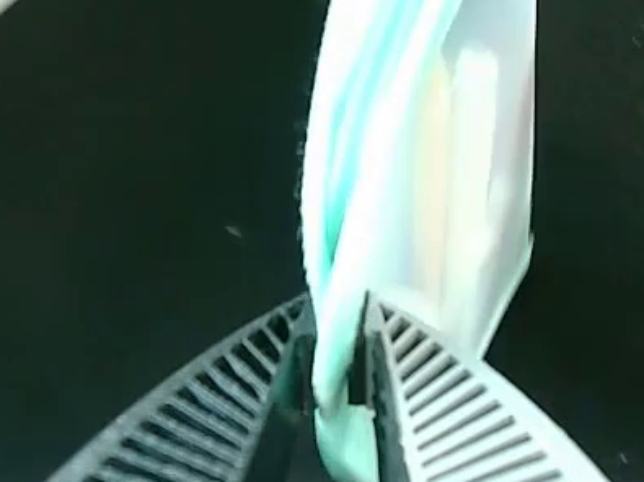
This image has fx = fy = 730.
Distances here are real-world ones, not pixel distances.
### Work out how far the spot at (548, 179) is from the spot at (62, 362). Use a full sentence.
As the crow flies, the spot at (548, 179) to the spot at (62, 362) is 29.3 centimetres.

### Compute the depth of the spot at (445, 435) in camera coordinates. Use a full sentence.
The estimated depth of the spot at (445, 435) from the camera is 9.7 centimetres.

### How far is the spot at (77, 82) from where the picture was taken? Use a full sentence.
Seen from the camera, the spot at (77, 82) lies at a depth of 47.0 centimetres.

